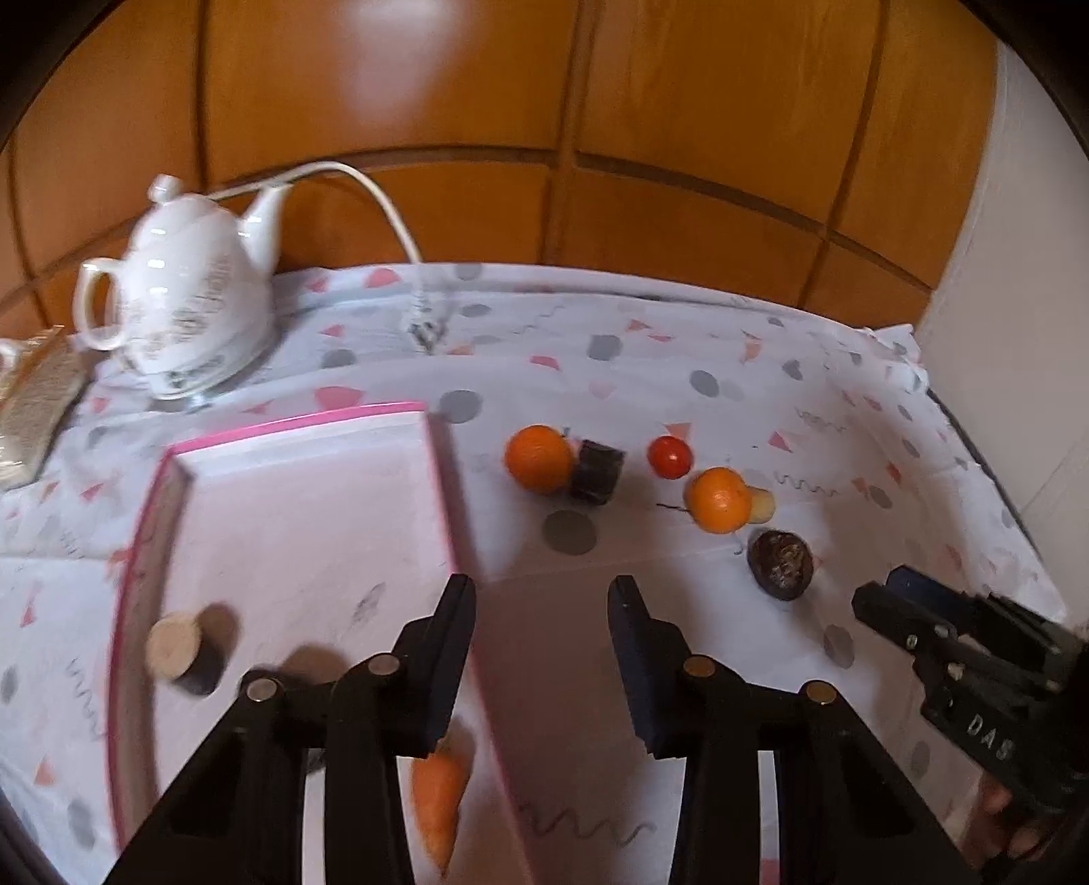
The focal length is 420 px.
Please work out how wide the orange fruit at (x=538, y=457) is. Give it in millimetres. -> around 34 mm
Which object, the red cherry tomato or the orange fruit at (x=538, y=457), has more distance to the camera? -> the red cherry tomato
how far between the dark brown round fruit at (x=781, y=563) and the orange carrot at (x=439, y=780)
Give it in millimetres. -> around 204 mm
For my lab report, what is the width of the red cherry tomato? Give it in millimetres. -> around 30 mm
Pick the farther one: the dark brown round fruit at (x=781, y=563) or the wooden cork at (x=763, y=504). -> the wooden cork
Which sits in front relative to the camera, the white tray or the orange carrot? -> the orange carrot
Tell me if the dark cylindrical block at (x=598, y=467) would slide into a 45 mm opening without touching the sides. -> yes
